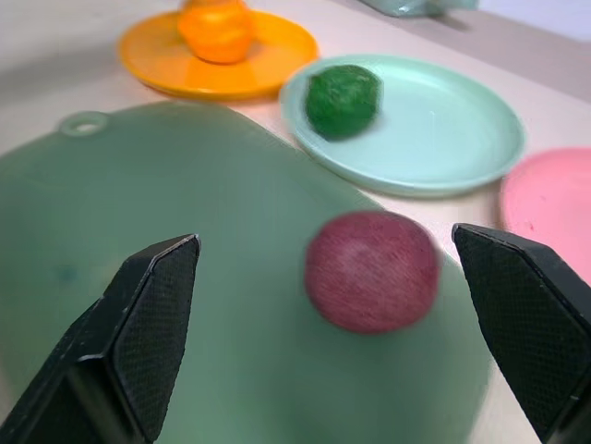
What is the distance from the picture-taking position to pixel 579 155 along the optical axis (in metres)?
0.278

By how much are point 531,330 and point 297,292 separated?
136mm

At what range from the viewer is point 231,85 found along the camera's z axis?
0.347 metres

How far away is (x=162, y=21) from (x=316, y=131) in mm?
235

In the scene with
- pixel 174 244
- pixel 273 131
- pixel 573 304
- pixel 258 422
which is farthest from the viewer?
pixel 273 131

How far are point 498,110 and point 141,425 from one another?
34.7cm

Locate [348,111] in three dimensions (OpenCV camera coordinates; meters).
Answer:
(0.043, -0.083, 0.274)

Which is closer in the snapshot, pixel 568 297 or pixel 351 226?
pixel 568 297

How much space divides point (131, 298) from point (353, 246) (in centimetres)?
10.6

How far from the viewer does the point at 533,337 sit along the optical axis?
6.9cm

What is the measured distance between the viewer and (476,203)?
10.19 inches

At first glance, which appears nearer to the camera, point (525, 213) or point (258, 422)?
point (258, 422)

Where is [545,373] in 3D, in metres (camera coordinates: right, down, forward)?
(0.047, 0.028, 0.066)

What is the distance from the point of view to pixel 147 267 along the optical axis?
0.236 feet

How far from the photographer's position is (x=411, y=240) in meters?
0.159

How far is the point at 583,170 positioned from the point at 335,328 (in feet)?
0.785

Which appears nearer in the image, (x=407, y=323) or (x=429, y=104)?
(x=407, y=323)

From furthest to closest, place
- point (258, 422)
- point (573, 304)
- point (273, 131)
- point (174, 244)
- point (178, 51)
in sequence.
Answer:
point (178, 51), point (273, 131), point (258, 422), point (174, 244), point (573, 304)

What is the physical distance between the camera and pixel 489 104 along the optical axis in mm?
318

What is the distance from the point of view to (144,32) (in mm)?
377

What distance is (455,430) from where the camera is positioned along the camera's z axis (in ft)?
0.514

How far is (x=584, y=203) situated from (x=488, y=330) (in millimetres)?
242

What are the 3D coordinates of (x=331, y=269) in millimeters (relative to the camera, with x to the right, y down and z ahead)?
(18, 21, 156)
